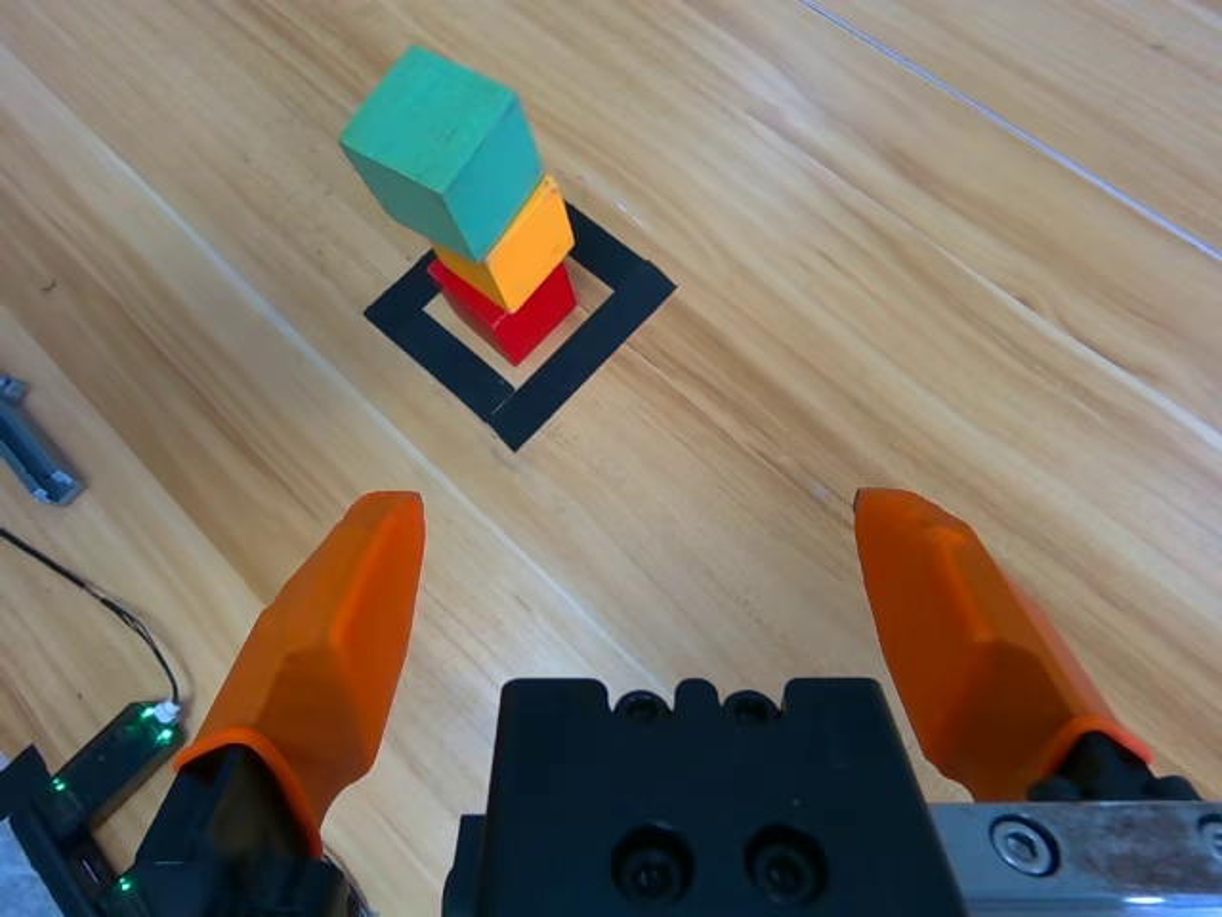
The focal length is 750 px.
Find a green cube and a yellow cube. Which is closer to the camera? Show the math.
Green cube: pixel (440, 142), depth ≈ 21.8 cm
Yellow cube: pixel (537, 239), depth ≈ 26.9 cm
Comparison: 21.8 < 26.9
Closer to the camera: green cube
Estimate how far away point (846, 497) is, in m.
0.301
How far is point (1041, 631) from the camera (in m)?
0.099
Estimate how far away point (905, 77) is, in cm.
34.5
